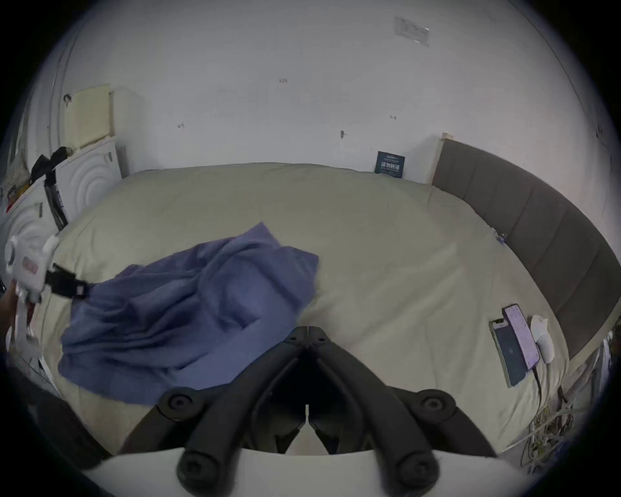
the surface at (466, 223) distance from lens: 474 mm
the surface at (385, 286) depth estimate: 282 mm
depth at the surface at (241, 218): 407 mm
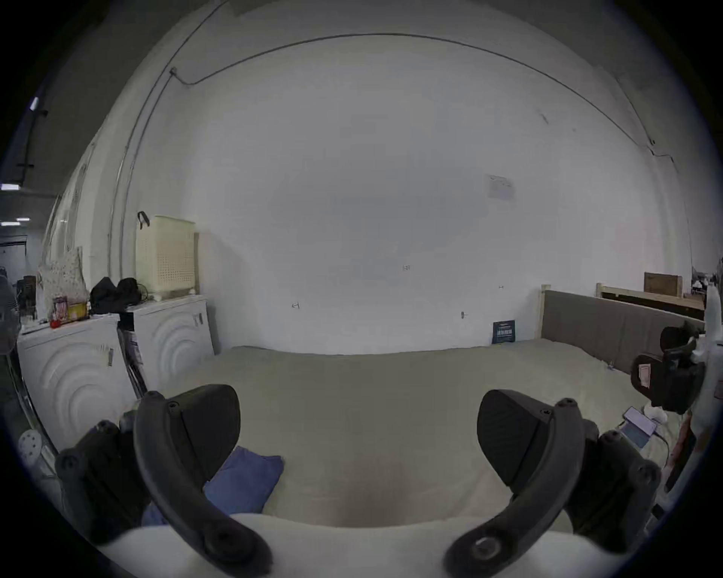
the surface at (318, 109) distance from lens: 1090 mm
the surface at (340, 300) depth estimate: 1185 mm
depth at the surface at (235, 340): 1248 mm
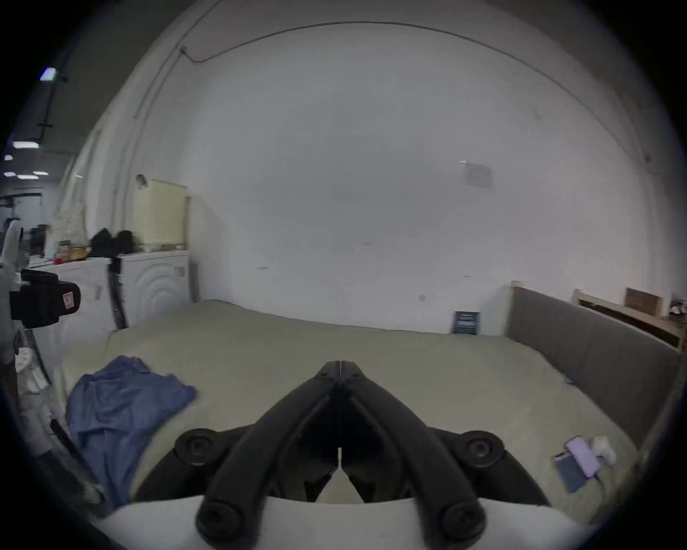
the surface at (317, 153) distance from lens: 1095 mm
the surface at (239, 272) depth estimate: 1255 mm
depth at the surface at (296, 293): 1207 mm
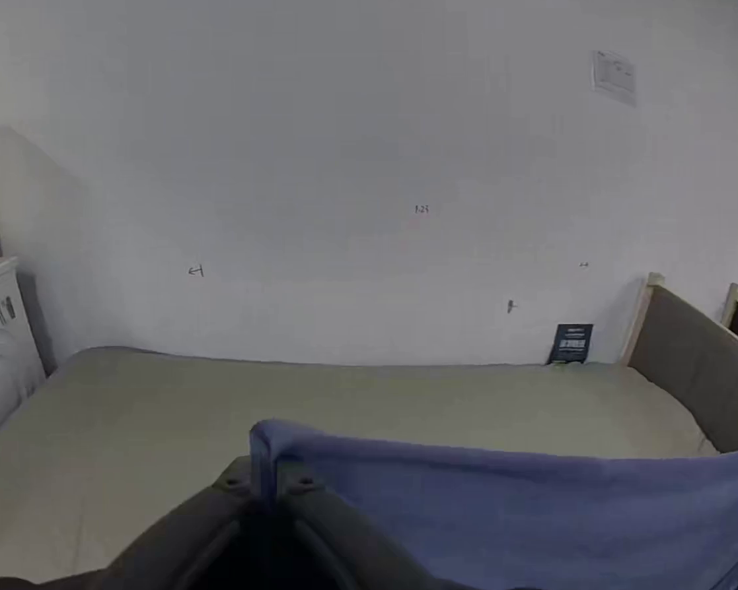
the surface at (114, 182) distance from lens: 864 mm
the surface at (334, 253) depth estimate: 1036 mm
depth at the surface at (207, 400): 863 mm
